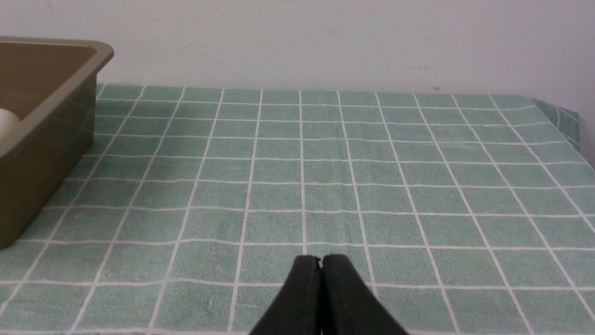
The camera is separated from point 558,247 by 349mm.
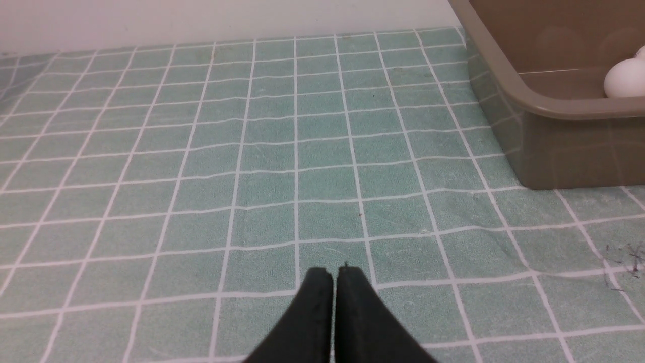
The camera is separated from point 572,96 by 416mm.
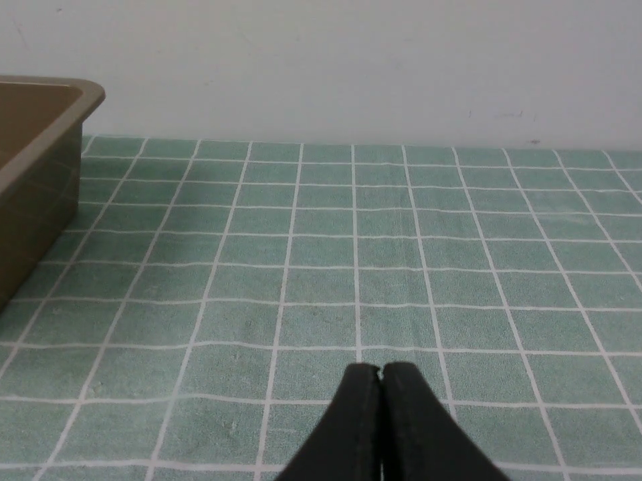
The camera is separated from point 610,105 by 557mm.
